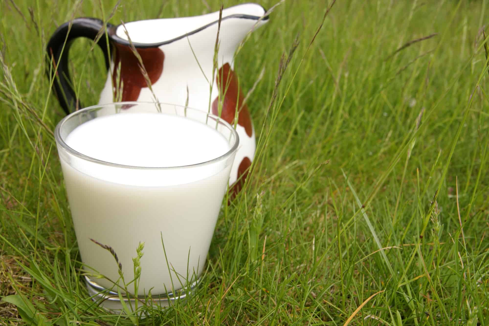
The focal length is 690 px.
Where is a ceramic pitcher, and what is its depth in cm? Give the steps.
Position in the image: (169, 66)
Opposite edges: (48, 42), (251, 74)
Size in pixels = sqrt((251 - 48)^2 + (74 - 42)^2) = 206 px
True size: about 12.2 cm
Depth = focal length * true size / size in pixels = 690 * 12.2 / 206 = 40.9 cm
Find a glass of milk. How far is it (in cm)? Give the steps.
Position in the image: (144, 193)
Opposite edges: (139, 305), (148, 104)
Size in pixels = sqrt((148 - 139)^2 + (305 - 104)^2) = 201 px
True size: about 9.8 cm
Depth = focal length * true size / size in pixels = 690 * 9.8 / 201 = 33.6 cm
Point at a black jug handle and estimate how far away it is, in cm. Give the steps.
Position in the image: (61, 57)
Opposite edges: (57, 100), (85, 17)
Size in pixels = sqrt((85 - 57)^2 + (100 - 17)^2) = 88 px
True size: about 5.3 cm
Depth = focal length * true size / size in pixels = 690 * 5.3 / 88 = 41.6 cm
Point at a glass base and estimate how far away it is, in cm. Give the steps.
Position in the image: (116, 304)
Opposite edges: (90, 294), (188, 294)
Size in pixels = 188 - 90 = 98 px
True size: about 5.1 cm
Depth = focal length * true size / size in pixels = 690 * 5.1 / 98 = 35.9 cm
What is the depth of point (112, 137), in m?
0.34
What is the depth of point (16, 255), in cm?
37.5
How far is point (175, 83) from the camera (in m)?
0.41
